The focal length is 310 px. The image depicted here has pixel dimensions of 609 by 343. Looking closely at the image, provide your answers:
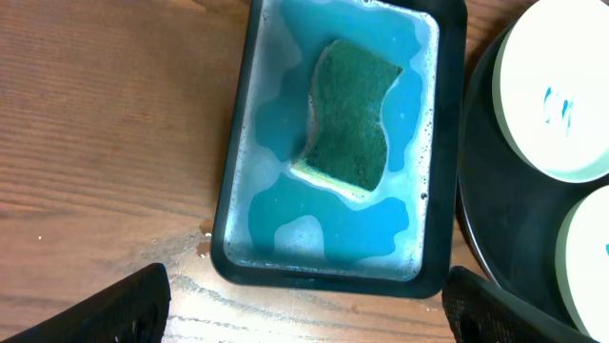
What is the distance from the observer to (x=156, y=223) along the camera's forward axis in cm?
24.5

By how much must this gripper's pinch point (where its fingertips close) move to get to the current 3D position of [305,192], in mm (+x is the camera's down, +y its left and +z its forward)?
(-16, 0, 169)

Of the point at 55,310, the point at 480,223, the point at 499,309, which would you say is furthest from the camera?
the point at 480,223

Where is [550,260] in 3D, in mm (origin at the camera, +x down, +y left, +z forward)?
(88, -242, 304)

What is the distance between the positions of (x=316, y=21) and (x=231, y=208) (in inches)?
7.21

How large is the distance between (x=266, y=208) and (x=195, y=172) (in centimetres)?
6.5

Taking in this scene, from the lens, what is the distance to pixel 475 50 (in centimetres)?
31.8

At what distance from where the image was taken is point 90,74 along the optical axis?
0.25m

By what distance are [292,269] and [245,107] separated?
0.463 feet

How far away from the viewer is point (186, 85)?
259mm

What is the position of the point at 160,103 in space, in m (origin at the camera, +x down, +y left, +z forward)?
(-0.057, 0.121, 0.254)

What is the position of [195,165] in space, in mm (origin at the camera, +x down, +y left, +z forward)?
(-5, 92, 255)

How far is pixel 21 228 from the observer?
227mm

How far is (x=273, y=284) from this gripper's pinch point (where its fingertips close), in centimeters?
16.1

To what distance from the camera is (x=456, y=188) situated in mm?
270

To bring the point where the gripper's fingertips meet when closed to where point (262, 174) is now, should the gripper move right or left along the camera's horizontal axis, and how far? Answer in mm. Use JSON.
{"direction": "left", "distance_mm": 37}

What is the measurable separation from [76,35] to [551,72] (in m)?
0.45

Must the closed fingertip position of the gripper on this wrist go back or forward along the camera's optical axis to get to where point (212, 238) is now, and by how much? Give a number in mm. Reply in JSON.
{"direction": "forward", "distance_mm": 152}

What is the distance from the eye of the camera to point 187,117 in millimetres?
257

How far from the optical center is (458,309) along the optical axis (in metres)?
0.09

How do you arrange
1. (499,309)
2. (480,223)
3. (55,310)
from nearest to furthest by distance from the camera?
(499,309)
(55,310)
(480,223)

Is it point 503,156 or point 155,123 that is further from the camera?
point 503,156

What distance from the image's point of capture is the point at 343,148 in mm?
248

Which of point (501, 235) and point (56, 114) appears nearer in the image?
point (56, 114)

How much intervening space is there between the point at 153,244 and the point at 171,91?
4.92 inches

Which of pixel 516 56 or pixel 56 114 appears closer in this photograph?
pixel 56 114

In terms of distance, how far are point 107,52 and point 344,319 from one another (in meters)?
0.30
